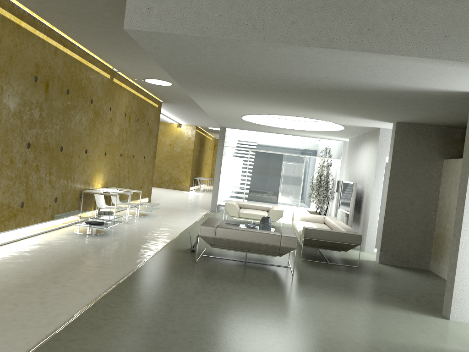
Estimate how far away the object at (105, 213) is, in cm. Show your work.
Edge pixels: (97, 214), (113, 212)
True size ≈ 29.9 cm
Size in pixels = √((113 - 97)² + (214 - 212)²) = 16 px
Focal length ≈ 410 px
Depth = focal length · true size / size in pixels = 410 · 29.9 / 16 = 766.2 cm
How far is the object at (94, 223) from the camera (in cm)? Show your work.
Edge pixels: (84, 222), (105, 223)
True size ≈ 36.5 cm
Size in pixels = √((105 - 84)² + (223 - 222)²) = 21 px
Depth = focal length · true size / size in pixels = 410 · 36.5 / 21 = 712.6 cm
